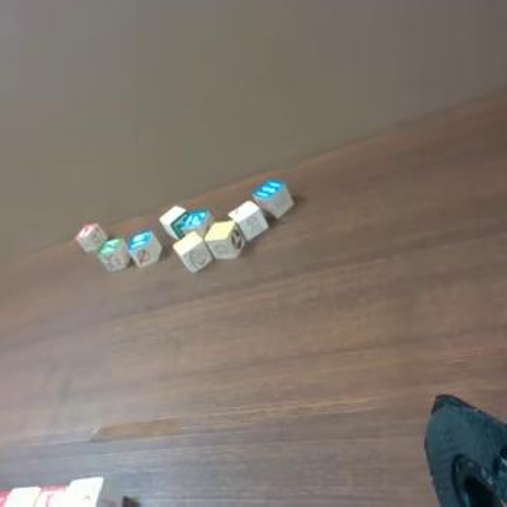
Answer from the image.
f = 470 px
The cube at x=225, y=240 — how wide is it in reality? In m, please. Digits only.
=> 0.039
